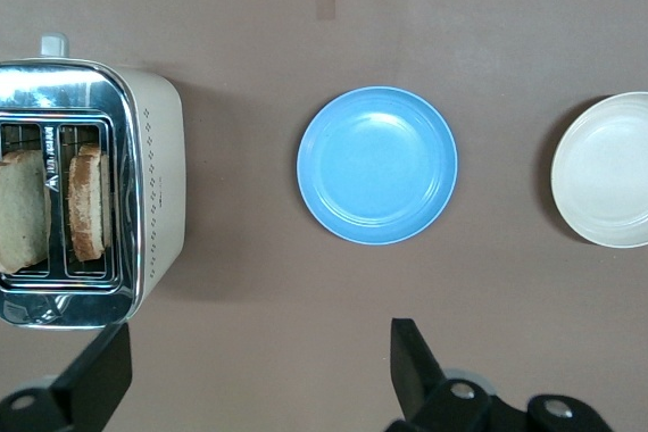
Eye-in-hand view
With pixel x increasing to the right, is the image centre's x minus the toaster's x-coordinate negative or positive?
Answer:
positive
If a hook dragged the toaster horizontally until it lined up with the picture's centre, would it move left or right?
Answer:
right
